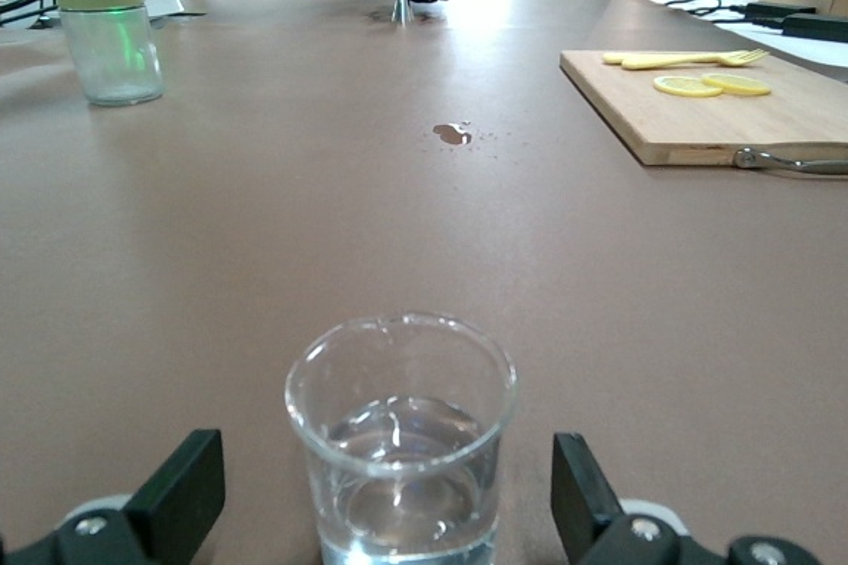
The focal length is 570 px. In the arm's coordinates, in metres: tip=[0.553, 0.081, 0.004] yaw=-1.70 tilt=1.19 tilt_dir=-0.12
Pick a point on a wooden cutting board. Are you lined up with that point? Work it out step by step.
Wooden cutting board: at (814, 116)
Where the gripper would land, going straight down: (393, 456)
Gap right in the picture ≈ 0.307 m
Gap up in the picture ≈ 0.303 m
Picture right, in the arm's axes = (cos(yaw), sin(yaw)) = (cos(-1.70), sin(-1.70)) = (-0.129, -0.992)
Picture up, in the arm's axes = (-sin(yaw), cos(yaw)) = (0.992, -0.129)
Move = gap right * picture right + gap up * picture up = 0.307 * (-0.129, -0.992) + 0.303 * (0.992, -0.129) = (0.261, -0.344) m
Target = tip + move = (0.553, 0.081) + (0.261, -0.344) = (0.814, -0.263) m
Distance to move = sqrt(0.261^2 + (-0.344)^2) = 0.432 m
Lined up (within 0.02 m)? 0.432 >= 0.02, so no
